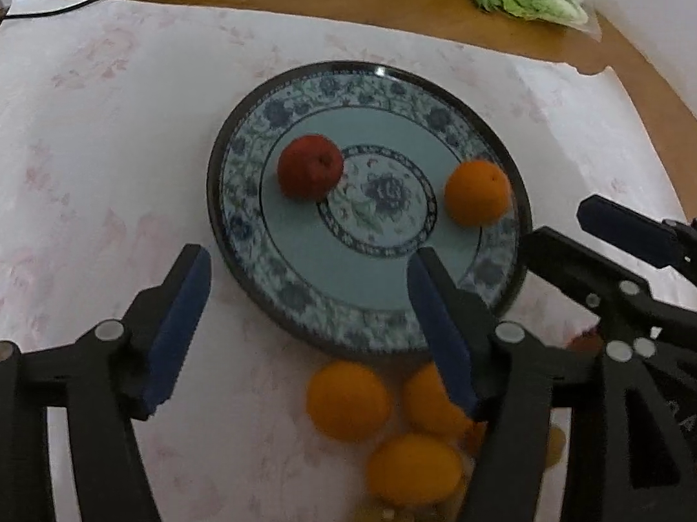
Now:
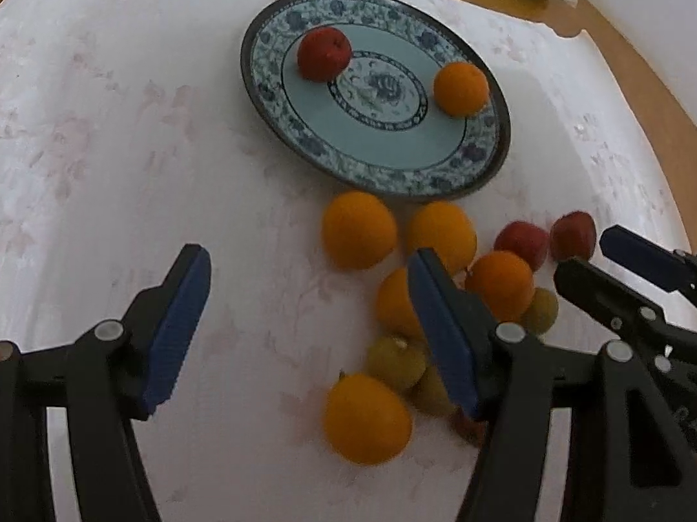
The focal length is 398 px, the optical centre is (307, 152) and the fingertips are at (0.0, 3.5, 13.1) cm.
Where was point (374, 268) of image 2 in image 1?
[366, 441]
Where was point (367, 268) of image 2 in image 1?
[357, 442]
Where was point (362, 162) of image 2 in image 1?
[355, 308]
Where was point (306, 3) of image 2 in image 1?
[290, 87]
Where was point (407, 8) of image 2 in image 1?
[412, 79]
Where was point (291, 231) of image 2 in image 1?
[274, 396]
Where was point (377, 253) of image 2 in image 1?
[368, 428]
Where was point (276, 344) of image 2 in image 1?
[261, 507]
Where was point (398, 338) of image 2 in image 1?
[386, 509]
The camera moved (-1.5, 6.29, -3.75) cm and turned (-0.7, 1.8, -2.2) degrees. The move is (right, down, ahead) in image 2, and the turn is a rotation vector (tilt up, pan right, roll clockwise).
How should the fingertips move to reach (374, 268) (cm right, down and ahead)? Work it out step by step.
In image 1: (366, 441)
Lens distortion: too large to triangulate
Estimated depth ≈ 18.0 cm
Right of the camera ≈ 3.2 cm
Down from the camera ≈ 5.5 cm
From the fingertips = (right, down, depth) − fingertips = (3.2, 5.5, 18.0) − (0.0, 3.5, 13.1) = (3.2, 2.0, 4.9) cm
Between the fingers? no
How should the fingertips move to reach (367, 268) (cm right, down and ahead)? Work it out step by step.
In image 1: (357, 442)
Lens distortion: too large to triangulate
Estimated depth ≈ 16.8 cm
Right of the camera ≈ 2.7 cm
Down from the camera ≈ 5.1 cm
From the fingertips = (right, down, depth) − fingertips = (2.7, 5.1, 16.8) − (0.0, 3.5, 13.1) = (2.7, 1.6, 3.7) cm
Between the fingers? no
